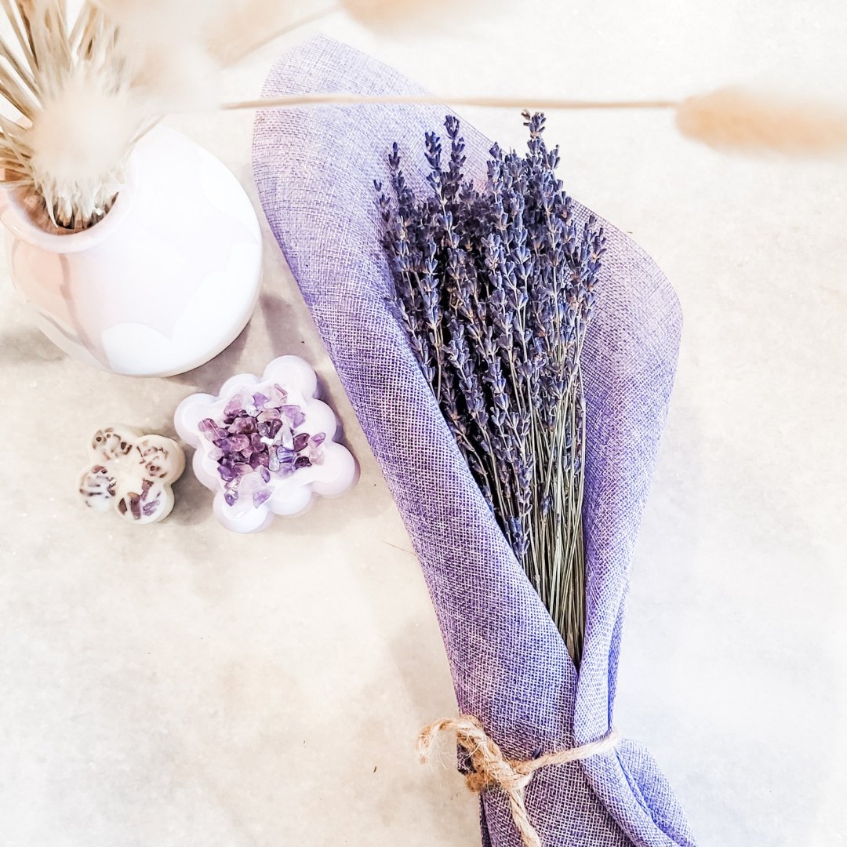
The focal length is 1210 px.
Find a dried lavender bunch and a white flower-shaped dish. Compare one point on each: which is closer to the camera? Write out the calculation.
Dried lavender bunch: at (507, 340), depth: about 58.4 cm
White flower-shaped dish: at (278, 485), depth: about 67.8 cm
Comparison: 58.4 < 67.8
Answer: dried lavender bunch
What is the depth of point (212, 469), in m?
0.68
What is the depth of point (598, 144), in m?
0.73
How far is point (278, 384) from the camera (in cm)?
69.1
